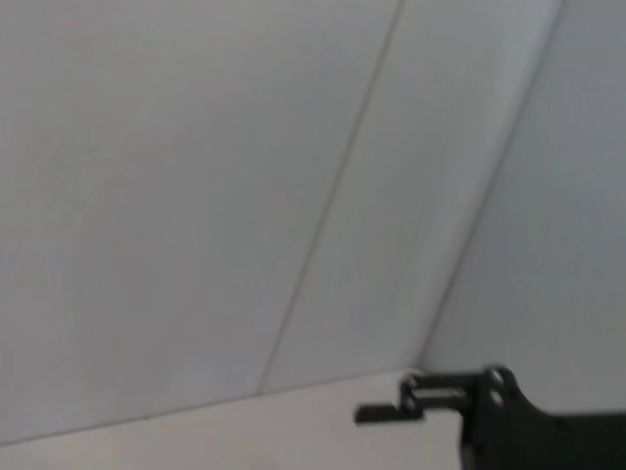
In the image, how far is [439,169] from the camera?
0.705m

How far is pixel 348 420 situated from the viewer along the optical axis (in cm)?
61.5

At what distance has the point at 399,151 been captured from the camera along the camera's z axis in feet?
2.022

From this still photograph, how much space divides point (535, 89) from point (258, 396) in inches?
22.23

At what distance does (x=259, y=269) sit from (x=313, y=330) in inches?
5.49

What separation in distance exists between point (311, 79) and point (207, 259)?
0.531ft

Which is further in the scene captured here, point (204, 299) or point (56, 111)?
point (204, 299)

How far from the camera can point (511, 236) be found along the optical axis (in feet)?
2.724

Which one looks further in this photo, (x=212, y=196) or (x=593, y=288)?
(x=593, y=288)

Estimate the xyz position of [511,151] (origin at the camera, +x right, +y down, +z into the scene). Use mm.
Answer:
(287, -121, 841)

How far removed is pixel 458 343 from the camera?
863 mm

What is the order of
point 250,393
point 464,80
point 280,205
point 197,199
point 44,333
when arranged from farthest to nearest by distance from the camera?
1. point 464,80
2. point 250,393
3. point 280,205
4. point 197,199
5. point 44,333

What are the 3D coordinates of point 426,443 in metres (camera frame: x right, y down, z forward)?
(0.128, 0.219, 0.640)

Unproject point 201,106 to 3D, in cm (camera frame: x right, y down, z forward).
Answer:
(-6.9, -8.6, 39.2)

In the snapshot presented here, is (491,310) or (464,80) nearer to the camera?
(464,80)

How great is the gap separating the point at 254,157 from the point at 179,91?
0.302 feet

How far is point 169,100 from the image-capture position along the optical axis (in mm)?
371

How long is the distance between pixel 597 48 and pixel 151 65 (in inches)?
25.94

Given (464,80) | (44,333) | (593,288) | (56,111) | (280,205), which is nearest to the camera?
(56,111)

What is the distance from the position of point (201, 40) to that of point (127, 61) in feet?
0.178

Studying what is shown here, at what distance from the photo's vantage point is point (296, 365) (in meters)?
0.621

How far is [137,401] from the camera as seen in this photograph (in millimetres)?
456

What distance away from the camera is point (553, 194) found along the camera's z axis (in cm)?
80.3
